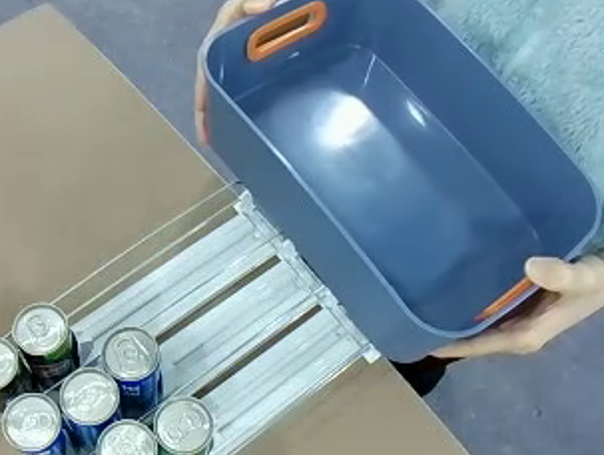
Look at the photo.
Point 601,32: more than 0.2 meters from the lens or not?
Yes

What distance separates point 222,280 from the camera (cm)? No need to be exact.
80 centimeters

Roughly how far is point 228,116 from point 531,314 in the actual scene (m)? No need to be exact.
0.29 meters

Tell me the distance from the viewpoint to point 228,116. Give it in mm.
576 millimeters

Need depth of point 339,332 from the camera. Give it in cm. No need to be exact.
80 centimeters

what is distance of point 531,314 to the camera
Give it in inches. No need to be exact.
22 inches

